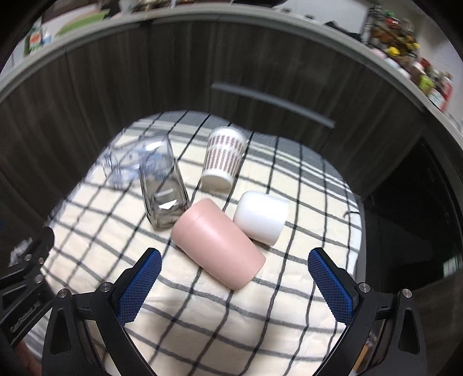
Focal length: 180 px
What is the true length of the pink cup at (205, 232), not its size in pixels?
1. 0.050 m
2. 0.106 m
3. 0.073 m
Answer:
2. 0.106 m
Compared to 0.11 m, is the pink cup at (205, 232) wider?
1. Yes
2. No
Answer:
2. No
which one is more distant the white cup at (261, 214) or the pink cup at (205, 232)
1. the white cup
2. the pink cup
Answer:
1. the white cup
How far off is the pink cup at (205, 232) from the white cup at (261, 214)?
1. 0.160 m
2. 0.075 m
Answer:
2. 0.075 m
